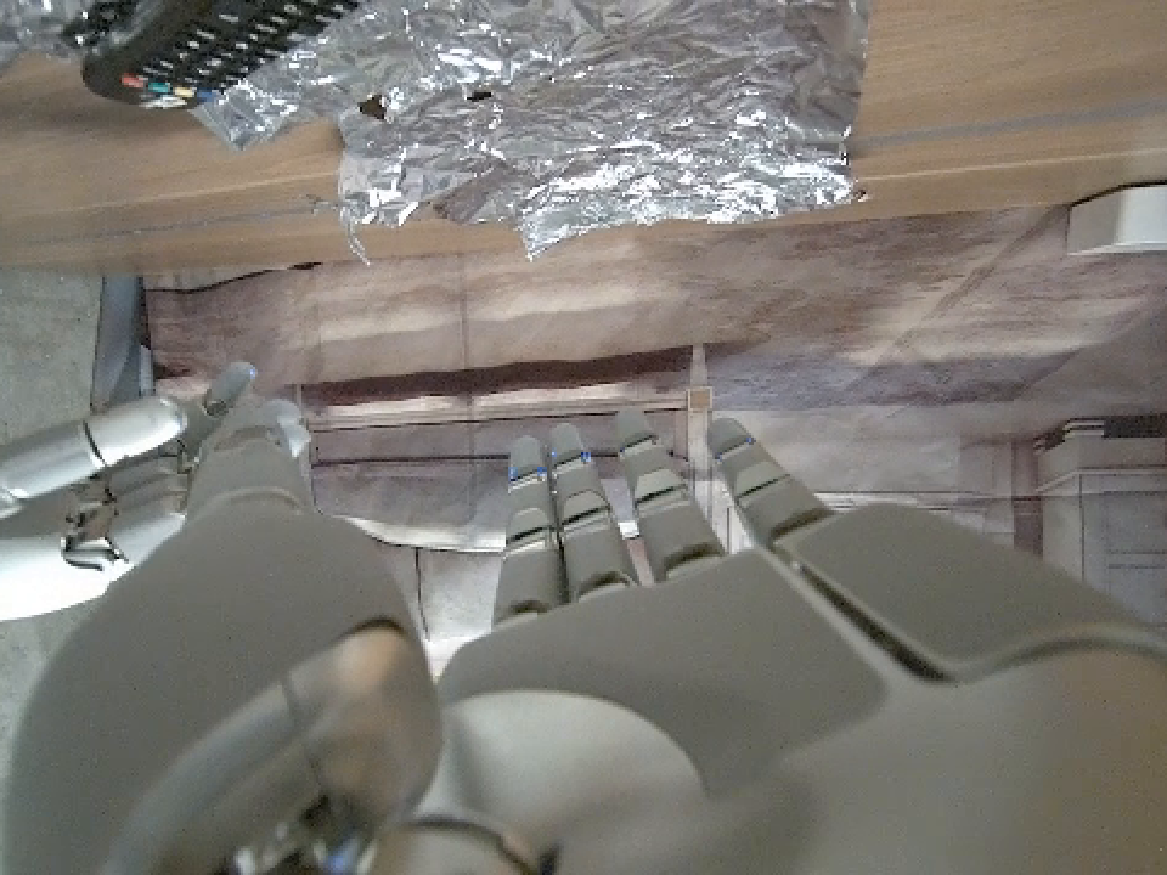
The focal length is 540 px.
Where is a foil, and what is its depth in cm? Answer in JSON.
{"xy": [570, 117], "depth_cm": 31.0}
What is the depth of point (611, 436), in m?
0.686
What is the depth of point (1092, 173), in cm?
44.5
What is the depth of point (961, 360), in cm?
56.2
